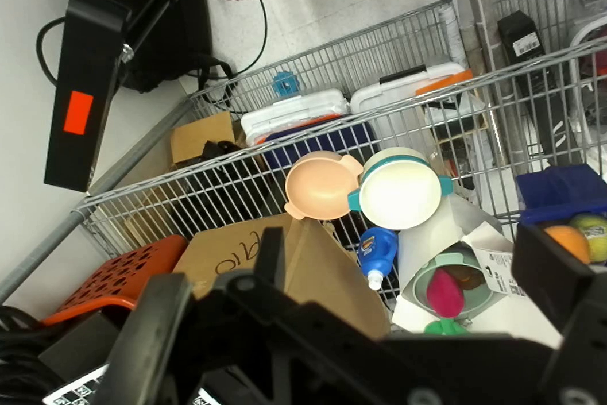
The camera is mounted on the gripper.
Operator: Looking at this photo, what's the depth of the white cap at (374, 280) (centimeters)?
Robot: 68.7 cm
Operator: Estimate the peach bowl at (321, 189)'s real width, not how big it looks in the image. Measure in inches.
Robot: 4.7 in
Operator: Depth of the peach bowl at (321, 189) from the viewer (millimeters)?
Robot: 729 mm
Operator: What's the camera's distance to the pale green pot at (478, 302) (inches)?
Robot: 25.7 in
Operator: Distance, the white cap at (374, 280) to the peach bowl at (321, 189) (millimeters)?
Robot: 178 mm
